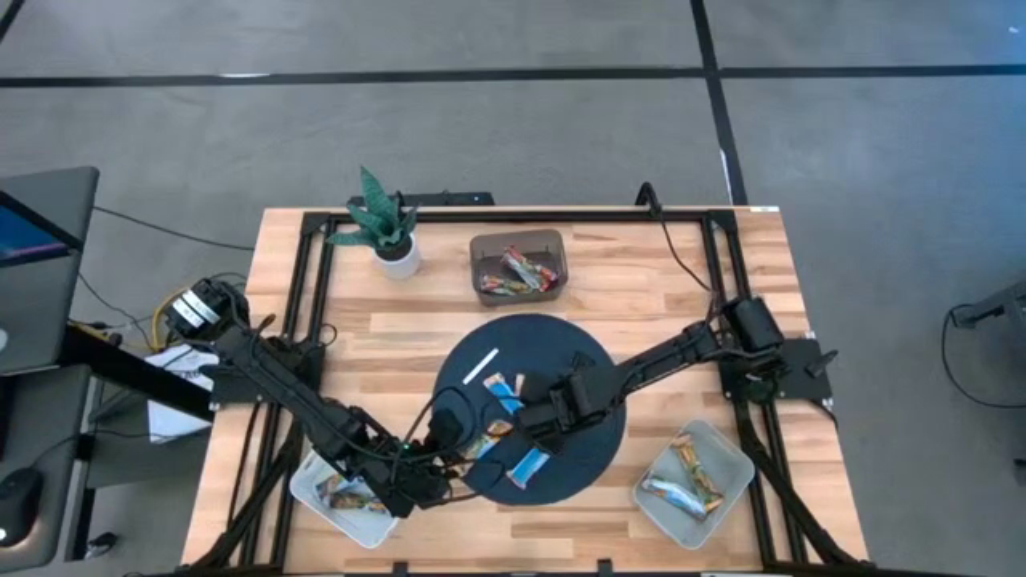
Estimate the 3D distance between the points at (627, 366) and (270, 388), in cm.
47.8
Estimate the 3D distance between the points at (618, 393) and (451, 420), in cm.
26.4
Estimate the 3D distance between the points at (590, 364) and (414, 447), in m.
0.336
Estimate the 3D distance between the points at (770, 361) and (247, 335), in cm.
81.0
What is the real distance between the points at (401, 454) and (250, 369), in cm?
25.2
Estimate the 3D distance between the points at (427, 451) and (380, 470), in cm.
14.0
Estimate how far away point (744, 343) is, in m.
0.685
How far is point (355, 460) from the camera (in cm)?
70.1
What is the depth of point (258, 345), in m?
0.651
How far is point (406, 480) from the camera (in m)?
0.686
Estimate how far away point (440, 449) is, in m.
0.820
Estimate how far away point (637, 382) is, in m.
0.704
